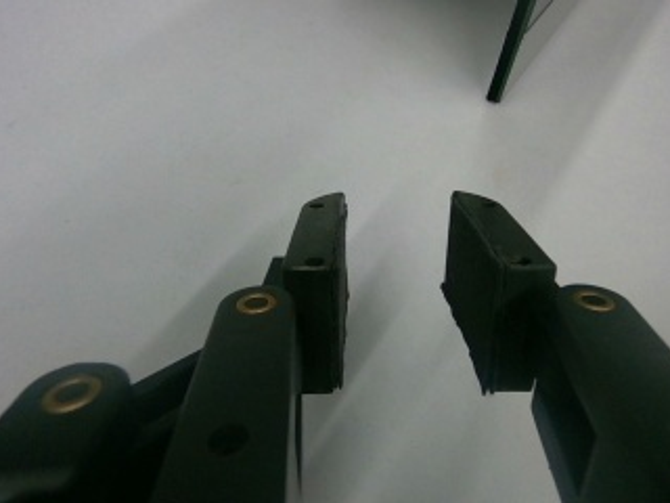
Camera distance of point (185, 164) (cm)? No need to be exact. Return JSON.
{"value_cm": 14}

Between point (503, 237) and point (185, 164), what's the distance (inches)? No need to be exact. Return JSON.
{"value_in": 4}

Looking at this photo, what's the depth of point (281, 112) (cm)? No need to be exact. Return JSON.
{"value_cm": 15}

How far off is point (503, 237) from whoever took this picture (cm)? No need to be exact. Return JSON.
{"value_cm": 8}

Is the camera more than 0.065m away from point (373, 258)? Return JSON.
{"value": true}

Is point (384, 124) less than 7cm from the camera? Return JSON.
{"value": false}

